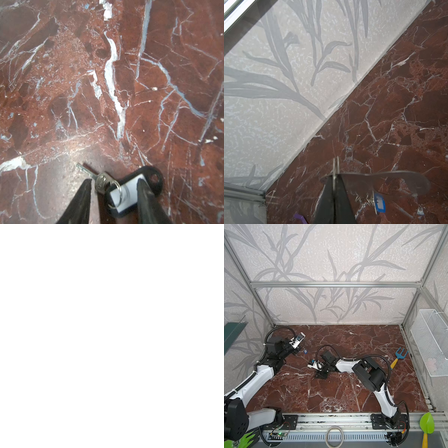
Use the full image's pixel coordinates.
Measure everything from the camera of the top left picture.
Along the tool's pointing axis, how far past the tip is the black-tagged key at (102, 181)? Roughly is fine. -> Roughly 1cm
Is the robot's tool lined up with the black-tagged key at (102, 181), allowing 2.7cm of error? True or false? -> True
